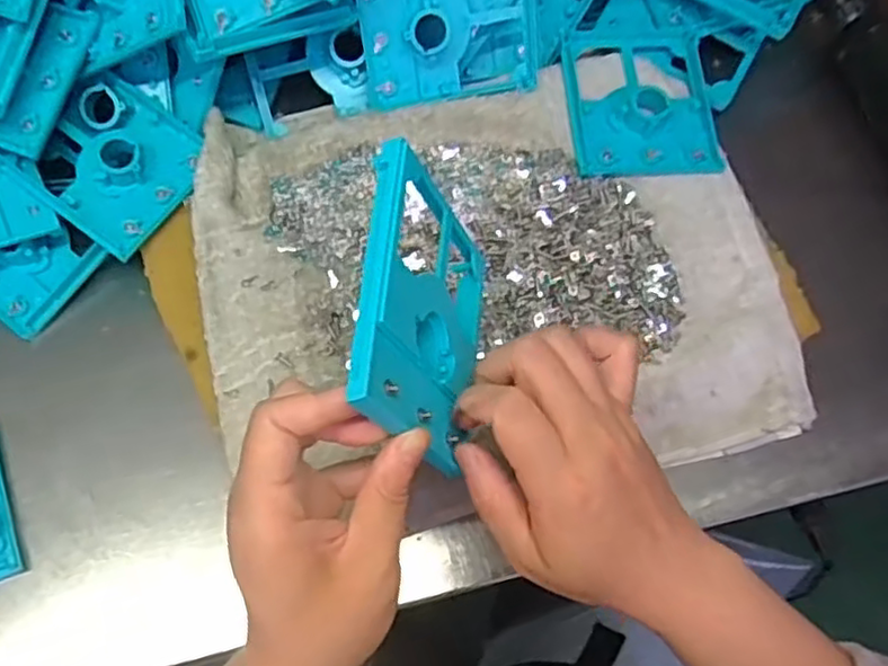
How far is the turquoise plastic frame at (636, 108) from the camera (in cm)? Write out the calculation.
Opposite edges: (566, 107), (710, 107)
Actual size ≈ 9.9 cm
Size in pixels = 710 - 566 = 144 px
Focal length ≈ 740 px
Depth = focal length * actual size / size in pixels = 740 * 9.9 / 144 = 50.9 cm
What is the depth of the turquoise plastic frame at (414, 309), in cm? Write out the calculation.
Opposite edges: (397, 139), (455, 473)
Actual size ≈ 14.4 cm
Size in pixels = sqrt((455 - 397)^2 + (473 - 139)^2) = 339 px
Depth = focal length * actual size / size in pixels = 740 * 14.4 / 339 = 31.4 cm
